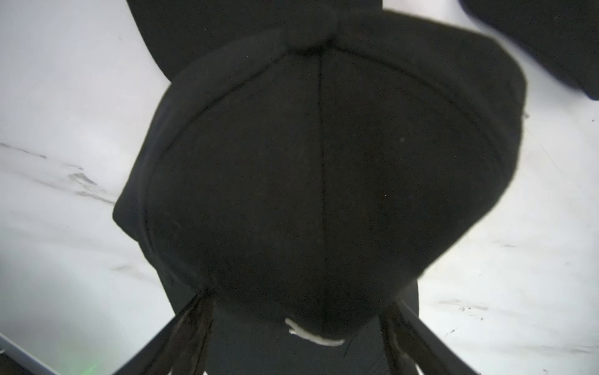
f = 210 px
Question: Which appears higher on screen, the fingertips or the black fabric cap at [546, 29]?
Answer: the black fabric cap at [546, 29]

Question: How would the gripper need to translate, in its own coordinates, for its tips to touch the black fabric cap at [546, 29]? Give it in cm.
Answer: right by 15.7 cm, then up by 10.9 cm, then forward by 9.6 cm

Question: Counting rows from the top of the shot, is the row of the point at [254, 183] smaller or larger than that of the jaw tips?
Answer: smaller

